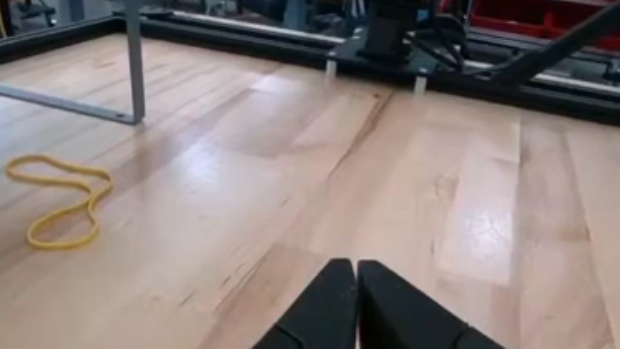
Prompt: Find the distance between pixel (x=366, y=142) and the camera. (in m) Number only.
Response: 0.471

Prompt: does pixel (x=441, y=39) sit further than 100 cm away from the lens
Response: no

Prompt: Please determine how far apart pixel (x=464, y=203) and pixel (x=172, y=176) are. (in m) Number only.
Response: 0.209

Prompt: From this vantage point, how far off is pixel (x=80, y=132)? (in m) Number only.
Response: 0.434

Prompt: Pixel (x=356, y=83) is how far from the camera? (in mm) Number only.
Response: 624

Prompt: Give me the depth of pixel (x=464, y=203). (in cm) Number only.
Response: 38.5

